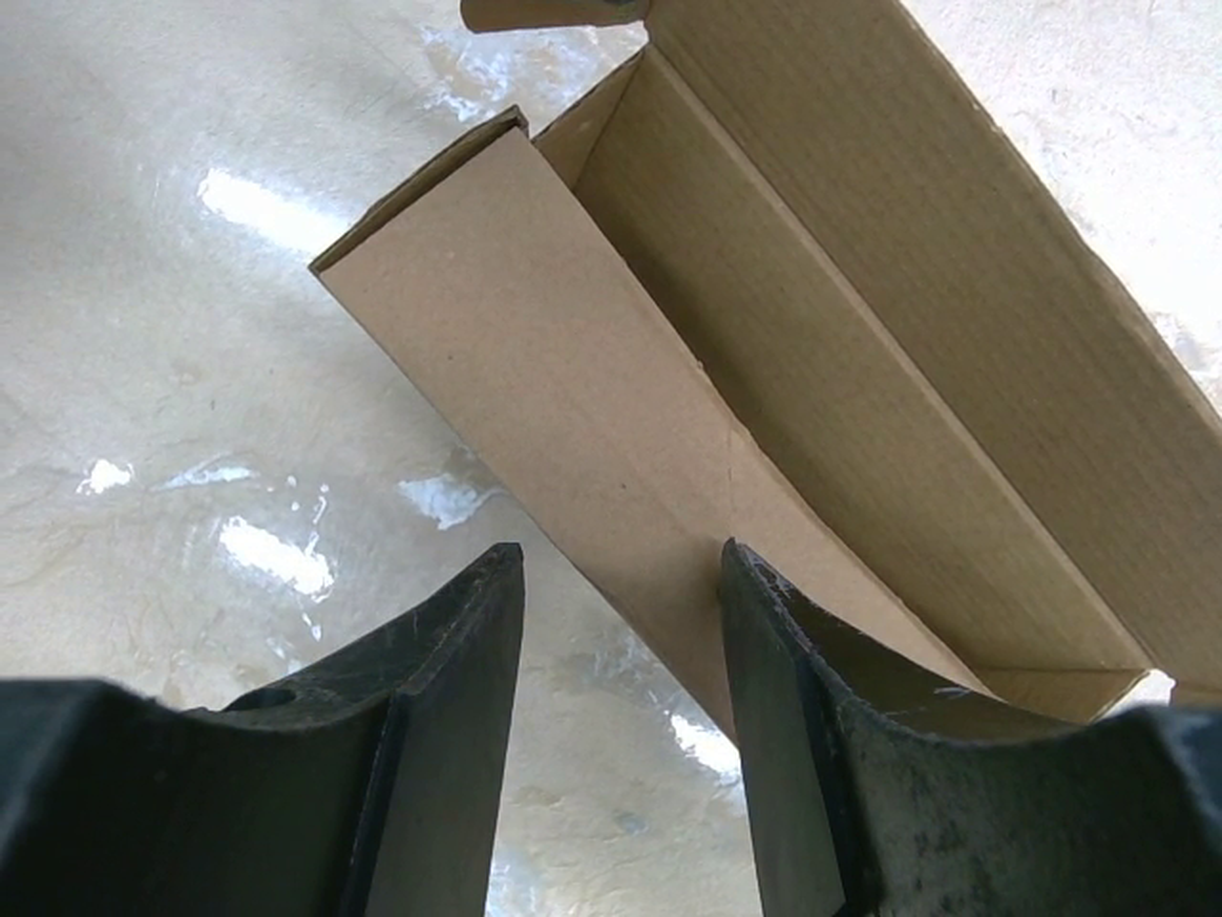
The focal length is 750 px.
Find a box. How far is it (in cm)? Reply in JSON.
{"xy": [770, 304], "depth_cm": 17.0}
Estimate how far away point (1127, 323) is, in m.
0.110
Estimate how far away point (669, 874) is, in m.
0.235
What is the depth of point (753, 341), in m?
0.182
